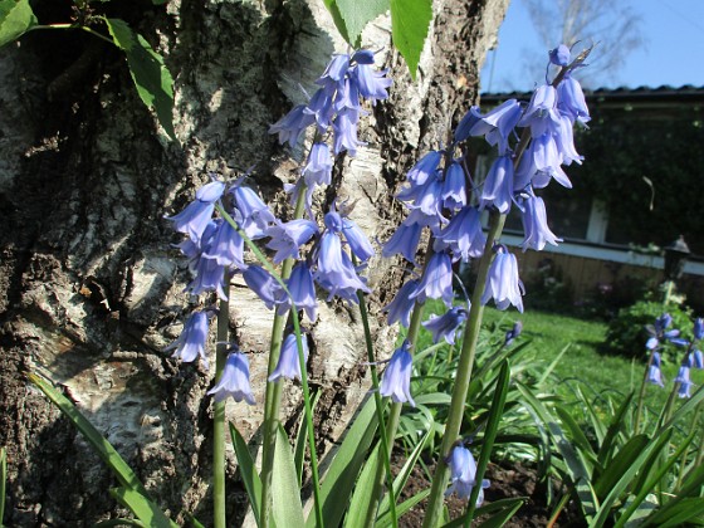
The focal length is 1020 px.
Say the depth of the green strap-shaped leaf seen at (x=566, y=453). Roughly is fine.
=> Maybe 59 cm.
